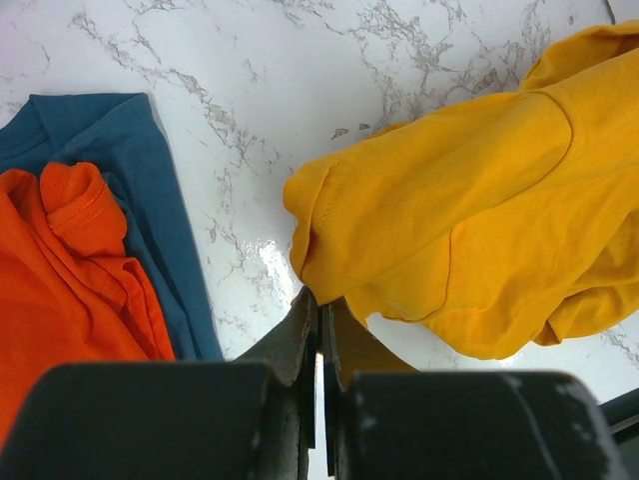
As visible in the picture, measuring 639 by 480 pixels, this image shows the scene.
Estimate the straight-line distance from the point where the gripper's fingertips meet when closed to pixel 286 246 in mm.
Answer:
177

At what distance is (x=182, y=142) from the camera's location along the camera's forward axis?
0.31m

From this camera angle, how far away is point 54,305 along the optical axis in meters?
0.27

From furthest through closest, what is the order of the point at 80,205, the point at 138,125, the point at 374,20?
the point at 374,20, the point at 138,125, the point at 80,205

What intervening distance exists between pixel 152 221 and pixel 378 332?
8.11 inches

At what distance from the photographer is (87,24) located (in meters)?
0.30

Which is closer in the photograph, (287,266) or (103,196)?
(103,196)

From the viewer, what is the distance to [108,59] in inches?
12.06

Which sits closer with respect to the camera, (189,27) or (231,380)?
(231,380)

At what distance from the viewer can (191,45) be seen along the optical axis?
0.31 meters

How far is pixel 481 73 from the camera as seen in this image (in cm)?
31.6

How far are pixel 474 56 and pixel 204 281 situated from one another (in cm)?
28.7

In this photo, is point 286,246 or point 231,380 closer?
point 231,380

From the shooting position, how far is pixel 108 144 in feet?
0.94

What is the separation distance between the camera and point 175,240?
0.31 m

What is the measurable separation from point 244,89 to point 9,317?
0.23 m

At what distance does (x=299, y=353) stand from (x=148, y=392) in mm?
51

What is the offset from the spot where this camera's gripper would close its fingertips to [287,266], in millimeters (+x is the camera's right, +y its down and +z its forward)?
(-30, 2, 175)

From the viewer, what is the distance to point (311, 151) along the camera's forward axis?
0.32 meters

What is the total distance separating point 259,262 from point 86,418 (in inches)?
11.57

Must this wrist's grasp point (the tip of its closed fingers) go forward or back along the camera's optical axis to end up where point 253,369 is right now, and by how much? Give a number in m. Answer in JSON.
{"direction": "back", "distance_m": 0.115}

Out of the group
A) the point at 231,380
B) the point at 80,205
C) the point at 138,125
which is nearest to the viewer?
the point at 231,380

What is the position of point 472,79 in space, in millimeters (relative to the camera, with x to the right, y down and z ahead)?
(120, -132, 317)

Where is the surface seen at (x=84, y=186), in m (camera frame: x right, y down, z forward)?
(-0.161, -0.037, 0.259)

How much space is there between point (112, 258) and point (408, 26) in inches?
11.33

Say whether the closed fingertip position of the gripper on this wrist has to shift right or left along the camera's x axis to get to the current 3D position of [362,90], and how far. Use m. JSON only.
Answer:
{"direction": "right", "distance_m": 0.032}

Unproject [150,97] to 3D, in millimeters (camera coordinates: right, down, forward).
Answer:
(-139, -114, 310)
